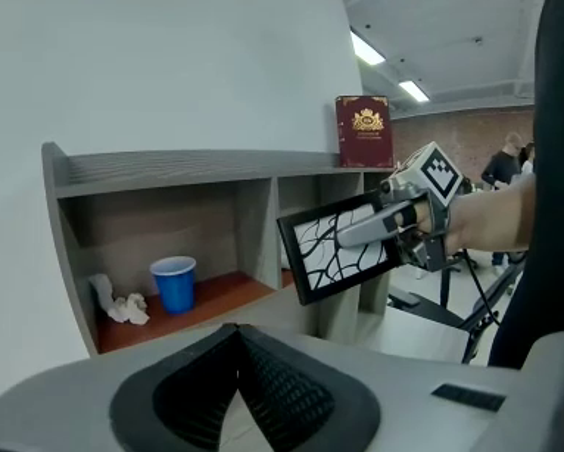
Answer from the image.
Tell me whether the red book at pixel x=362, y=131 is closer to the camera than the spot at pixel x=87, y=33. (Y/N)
N
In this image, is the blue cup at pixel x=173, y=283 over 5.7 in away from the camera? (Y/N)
Y
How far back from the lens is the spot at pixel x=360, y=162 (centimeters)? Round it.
67 cm
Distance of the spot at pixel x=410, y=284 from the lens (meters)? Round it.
2.57 m
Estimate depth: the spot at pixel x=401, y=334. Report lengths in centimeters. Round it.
74 cm
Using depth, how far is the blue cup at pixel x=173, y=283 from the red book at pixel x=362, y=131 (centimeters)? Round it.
66 cm
